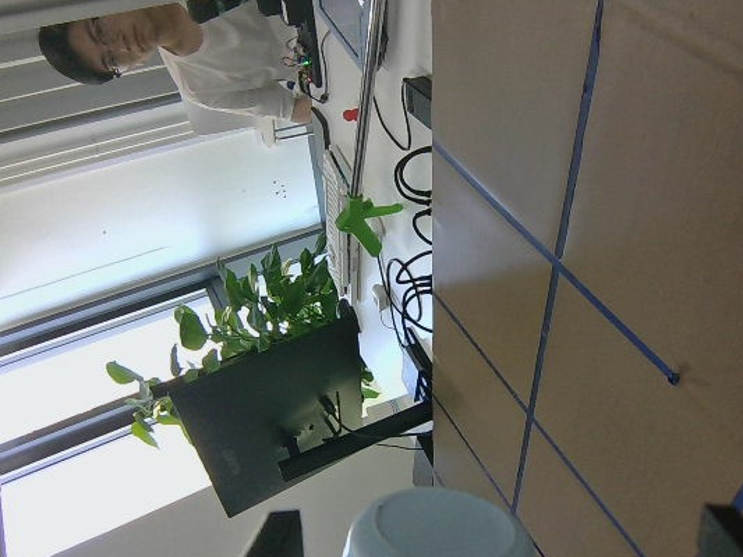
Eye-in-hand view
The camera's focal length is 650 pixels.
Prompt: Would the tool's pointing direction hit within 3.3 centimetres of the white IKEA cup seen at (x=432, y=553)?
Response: Yes.

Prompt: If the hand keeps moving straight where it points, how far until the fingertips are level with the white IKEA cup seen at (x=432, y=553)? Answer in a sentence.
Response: The fingertips would draw even with the white IKEA cup seen at (x=432, y=553) after a forward move of 11 millimetres.

